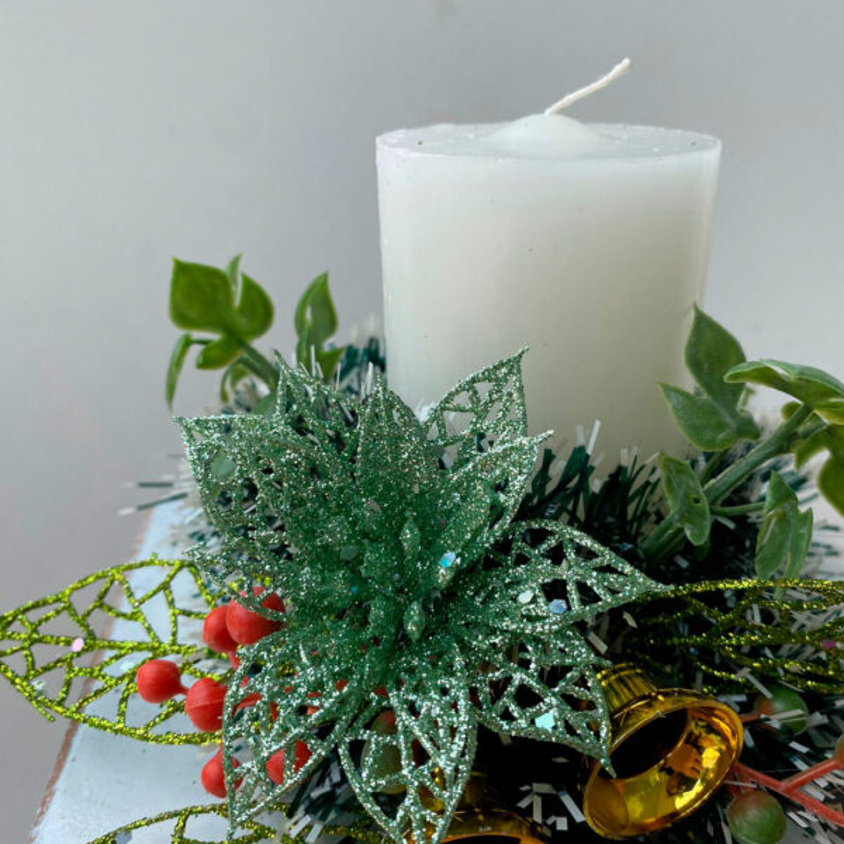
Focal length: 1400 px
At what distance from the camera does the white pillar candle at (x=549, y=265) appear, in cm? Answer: 26.8 centimetres
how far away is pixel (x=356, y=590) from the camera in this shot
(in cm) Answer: 24.7 centimetres
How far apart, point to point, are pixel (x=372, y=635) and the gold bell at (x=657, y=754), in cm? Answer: 5.9 centimetres
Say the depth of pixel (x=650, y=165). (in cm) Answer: 26.3 centimetres
